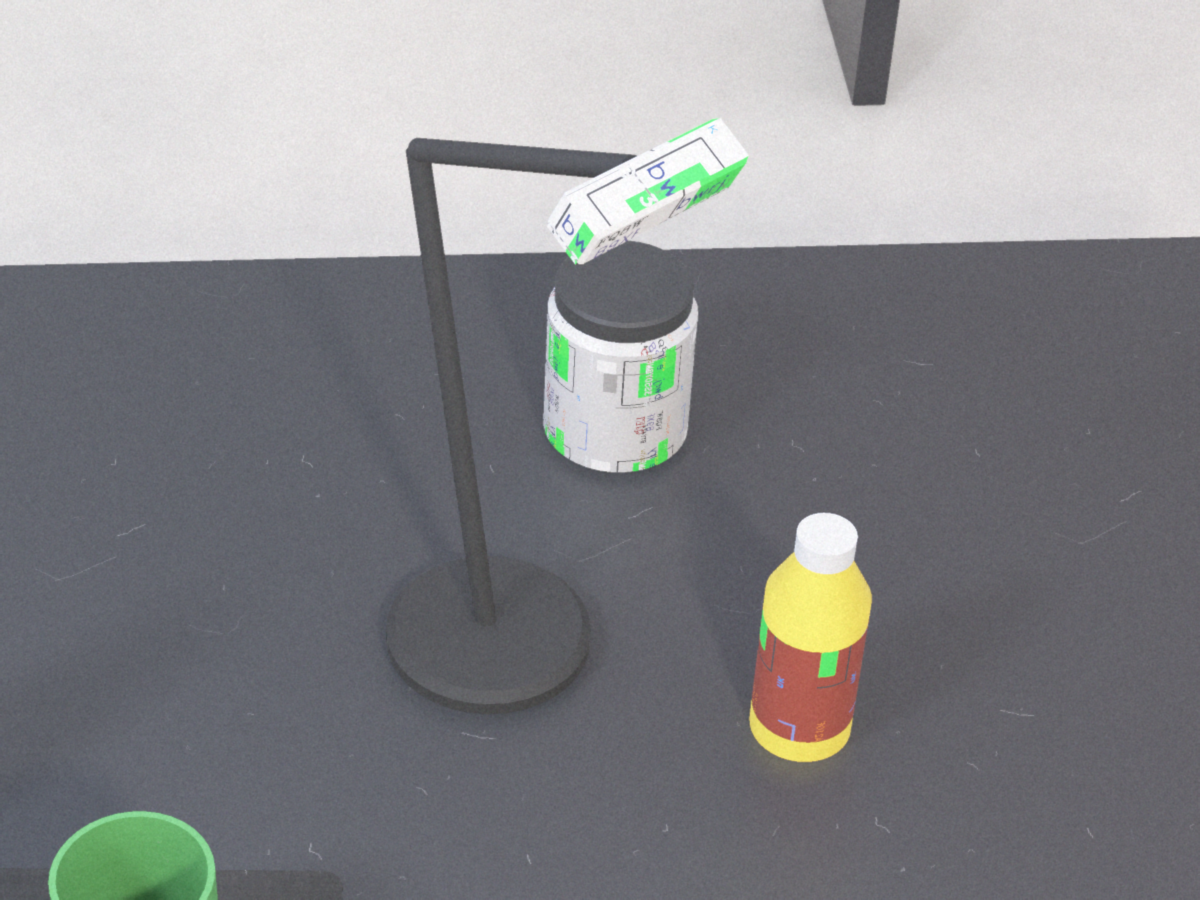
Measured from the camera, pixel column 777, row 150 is 2.8 m away.
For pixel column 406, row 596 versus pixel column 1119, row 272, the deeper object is pixel column 1119, row 272.
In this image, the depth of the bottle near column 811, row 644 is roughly 1.3 m.
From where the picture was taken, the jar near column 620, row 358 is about 1.5 m away.
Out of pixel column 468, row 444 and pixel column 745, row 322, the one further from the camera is pixel column 745, row 322.
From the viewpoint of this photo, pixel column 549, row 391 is 1.5 m away.
